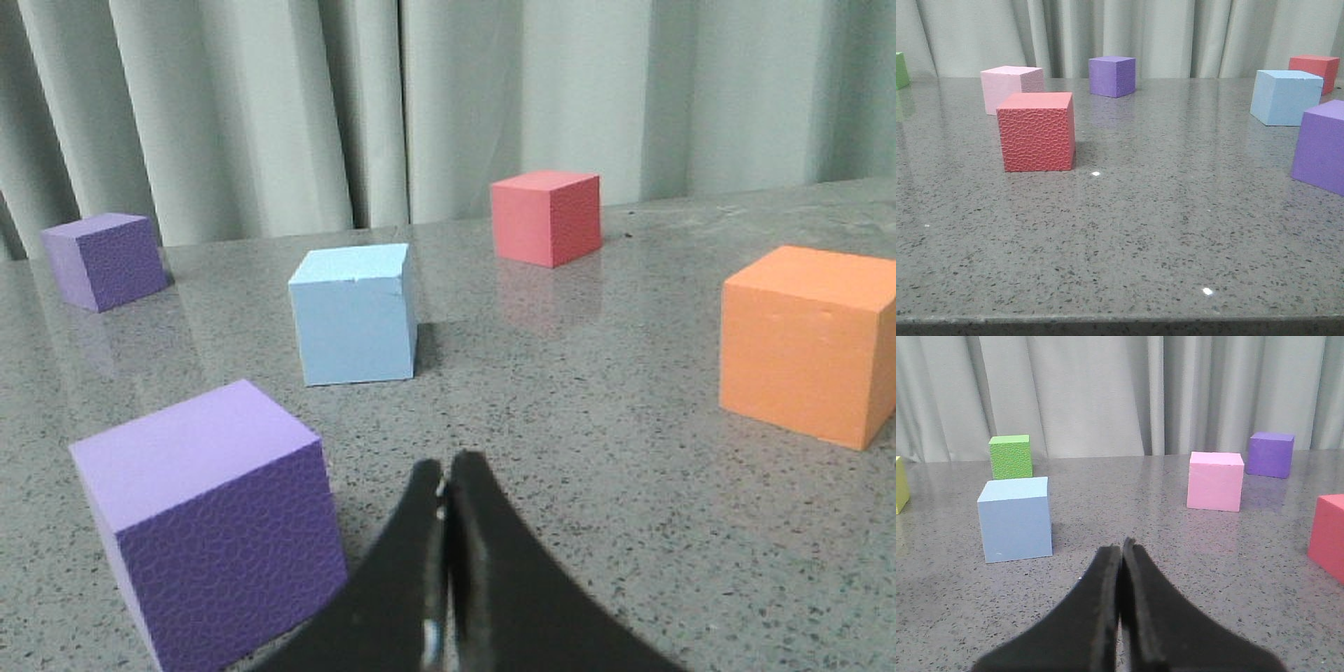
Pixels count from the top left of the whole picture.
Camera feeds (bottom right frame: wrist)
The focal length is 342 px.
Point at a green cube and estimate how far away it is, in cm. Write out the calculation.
Position in the image: (1011, 457)
Endpoints: (991, 458), (1031, 456)
Size in the image = sqrt((1031 - 991)^2 + (458 - 456)^2) = 40 px
Real size: about 6.2 cm
Depth = focal length * real size / size in the image = 342 * 6.2 / 40 = 53.0 cm
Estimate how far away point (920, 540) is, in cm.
36.2
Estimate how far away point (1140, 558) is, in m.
0.108
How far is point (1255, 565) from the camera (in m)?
0.305
